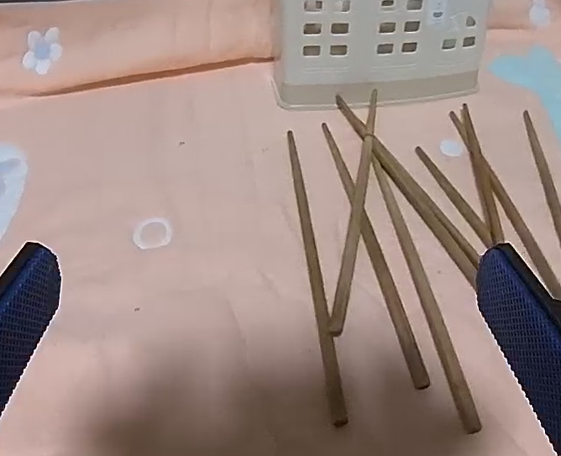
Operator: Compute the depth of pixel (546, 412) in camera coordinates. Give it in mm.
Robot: about 81 millimeters
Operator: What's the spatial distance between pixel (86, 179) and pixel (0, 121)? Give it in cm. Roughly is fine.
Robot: about 14 centimeters
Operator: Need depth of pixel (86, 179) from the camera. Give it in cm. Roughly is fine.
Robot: about 36 centimeters
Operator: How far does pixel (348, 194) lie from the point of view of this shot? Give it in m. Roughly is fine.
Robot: about 0.35 meters
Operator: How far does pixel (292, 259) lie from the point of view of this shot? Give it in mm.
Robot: about 308 millimeters
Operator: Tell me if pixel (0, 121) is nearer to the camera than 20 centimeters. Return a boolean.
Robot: false
